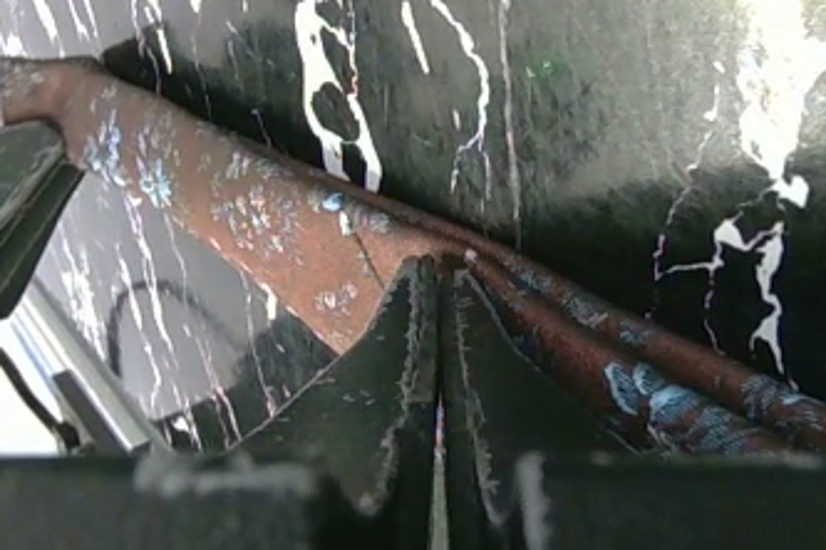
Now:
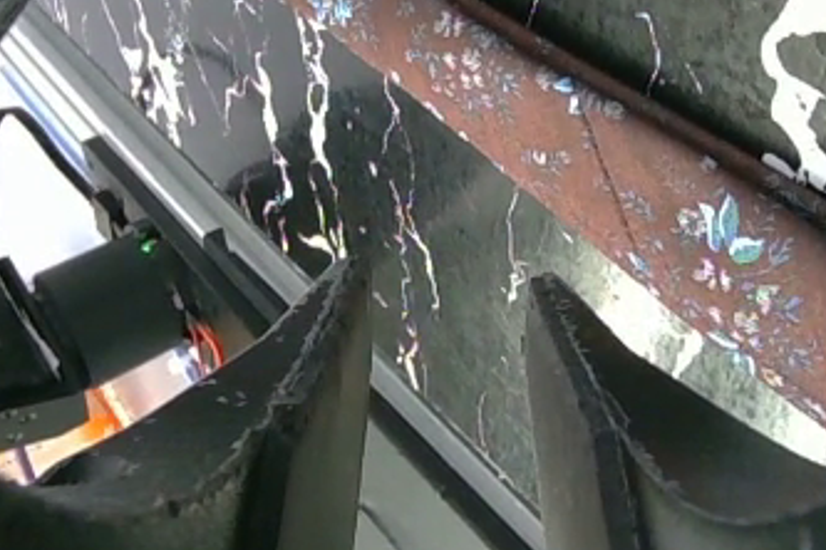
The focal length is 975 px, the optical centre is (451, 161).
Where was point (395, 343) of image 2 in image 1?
hidden
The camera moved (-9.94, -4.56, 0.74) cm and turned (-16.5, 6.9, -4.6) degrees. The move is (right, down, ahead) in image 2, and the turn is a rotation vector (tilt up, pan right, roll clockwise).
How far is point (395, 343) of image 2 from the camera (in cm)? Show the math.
Match in image 1: hidden, so can't triangulate
Depth by eye ≈ 33.1 cm
